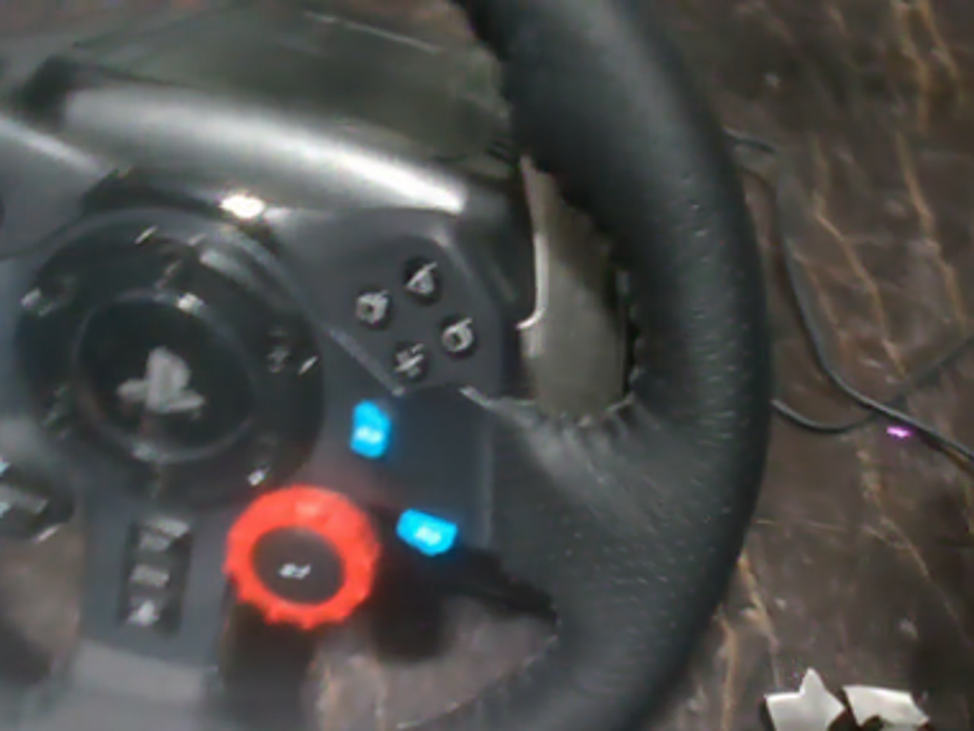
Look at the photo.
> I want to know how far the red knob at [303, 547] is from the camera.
Somewhere near 11.0 inches.
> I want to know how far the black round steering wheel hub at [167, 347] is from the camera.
Somewhere near 10.4 inches.
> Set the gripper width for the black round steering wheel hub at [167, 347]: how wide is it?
I'd estimate 2.7 inches.
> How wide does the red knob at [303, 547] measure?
It measures about 1.5 inches.
